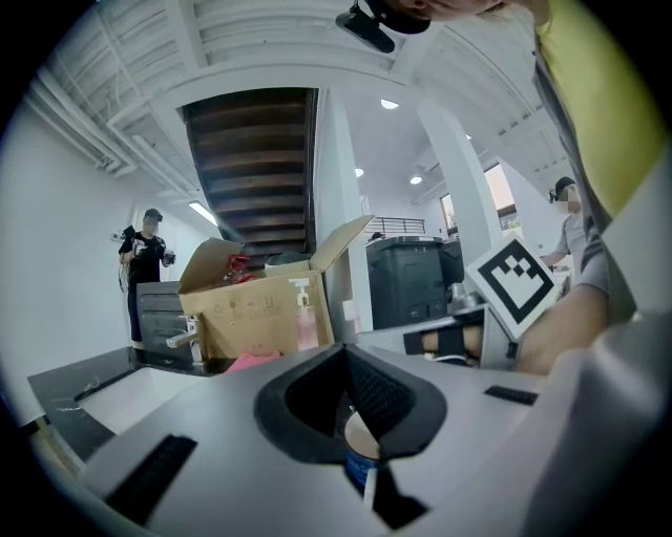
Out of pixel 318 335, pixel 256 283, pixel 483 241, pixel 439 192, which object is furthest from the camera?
pixel 439 192

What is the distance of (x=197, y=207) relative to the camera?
7.185ft

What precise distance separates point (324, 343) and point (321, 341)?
0.055 ft

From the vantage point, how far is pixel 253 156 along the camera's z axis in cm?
137.0

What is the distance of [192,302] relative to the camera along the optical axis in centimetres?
41.8

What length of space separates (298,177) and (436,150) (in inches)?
56.91

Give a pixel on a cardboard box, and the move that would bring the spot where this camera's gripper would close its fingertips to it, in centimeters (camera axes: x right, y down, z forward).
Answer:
(264,304), offset (-23.4, 5.9, 34.0)

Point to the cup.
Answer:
(360, 452)

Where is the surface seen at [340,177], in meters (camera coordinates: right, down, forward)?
(0.013, -0.510, 0.824)

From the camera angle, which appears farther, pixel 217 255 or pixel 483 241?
pixel 483 241

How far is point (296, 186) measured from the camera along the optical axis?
1.717 m

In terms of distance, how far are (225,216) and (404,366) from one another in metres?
2.489

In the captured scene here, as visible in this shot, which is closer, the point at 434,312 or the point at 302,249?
the point at 434,312

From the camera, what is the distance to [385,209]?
6.432 m

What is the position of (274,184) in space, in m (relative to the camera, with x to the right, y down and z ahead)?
(-0.731, -0.963, 1.623)

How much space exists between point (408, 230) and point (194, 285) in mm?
7449

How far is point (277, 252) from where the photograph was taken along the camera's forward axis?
8.024 ft

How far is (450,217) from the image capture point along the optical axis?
6510 millimetres

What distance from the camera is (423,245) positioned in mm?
962
